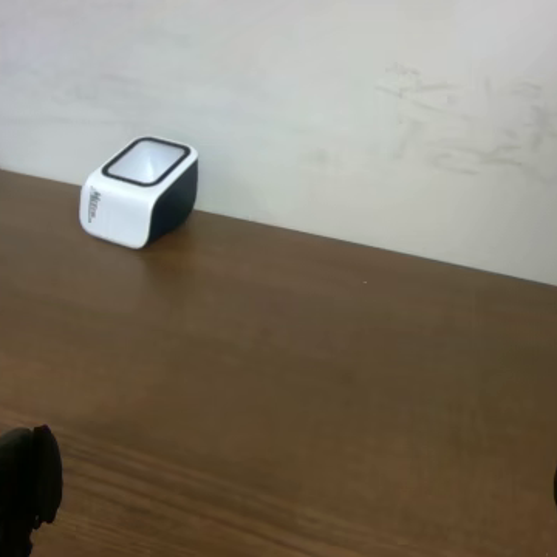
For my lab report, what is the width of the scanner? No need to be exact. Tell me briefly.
The breadth of the scanner is about 0.12 meters.
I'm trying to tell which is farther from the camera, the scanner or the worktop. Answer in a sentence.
Of the scanner and the worktop, the more distant from the viewpoint is the scanner.
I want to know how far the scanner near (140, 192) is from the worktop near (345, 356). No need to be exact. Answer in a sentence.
A straight line from the scanner to the worktop would be 0.27 meters long.
